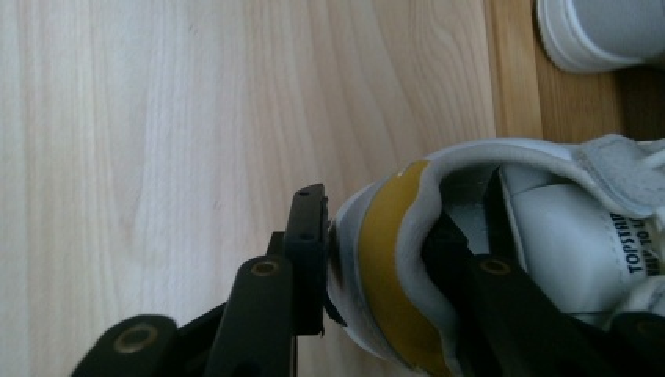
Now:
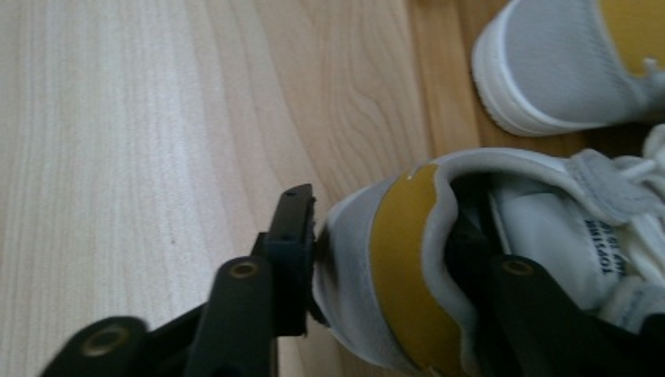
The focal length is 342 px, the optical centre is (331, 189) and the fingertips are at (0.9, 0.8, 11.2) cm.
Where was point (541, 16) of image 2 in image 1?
out of view
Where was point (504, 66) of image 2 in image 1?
[571, 5]
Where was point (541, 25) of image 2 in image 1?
out of view
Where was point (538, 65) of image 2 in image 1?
[605, 3]
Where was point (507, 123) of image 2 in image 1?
[562, 59]
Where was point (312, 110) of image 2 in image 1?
[401, 36]
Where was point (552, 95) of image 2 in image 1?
[610, 28]
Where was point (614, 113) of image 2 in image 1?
[658, 48]
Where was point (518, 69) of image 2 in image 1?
[584, 7]
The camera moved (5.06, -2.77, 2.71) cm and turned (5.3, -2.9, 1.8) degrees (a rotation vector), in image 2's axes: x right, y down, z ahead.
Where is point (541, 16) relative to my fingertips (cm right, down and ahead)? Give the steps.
Match in image 1: out of view, so can't triangulate
Depth: about 12.0 cm
Right of the camera = (x - centre x) * depth / focal length = (541 - 331) * 12.0 / 342 = 7.4 cm
Down from the camera = (y - centre y) * depth / focal length = (16 - 189) * 12.0 / 342 = -6.1 cm
Offset = (right, down, depth) - fingertips = (7.4, -6.1, 12.0) - (0.9, 0.8, 11.2) = (6.5, -6.9, 0.8) cm
Between the fingers? no
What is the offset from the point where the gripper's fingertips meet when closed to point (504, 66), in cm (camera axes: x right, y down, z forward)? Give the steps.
Match in image 1: (571, 5)
Lens distortion: small
Without the rotation = (571, 5) rotated by (-5.3, 2.9, -1.8) degrees = (580, 31)
Shift in x = 580 - 504 = 76 px
Pixels from centre = 580 - 331 = 249 px
Depth = (focal length * move right - pixels from centre * move ahead) / shift = (342 * 5.06 - 249 * 2.71) / 76 = (1730.52 - 674.79) / 76 = 1055.73 / 76 = 13.9 cm
Right of the camera = (x - centre x) * depth / focal length = (504 - 331) * 13.9 / 342 = 7.0 cm
Down from the camera = (y - centre y) * depth / focal length = (66 - 189) * 13.9 / 342 = -5.0 cm
Offset = (right, down, depth) - fingertips = (7.0, -5.0, 13.9) - (0.9, 0.8, 11.2) = (6.1, -5.8, 2.7) cm
Between the fingers? no
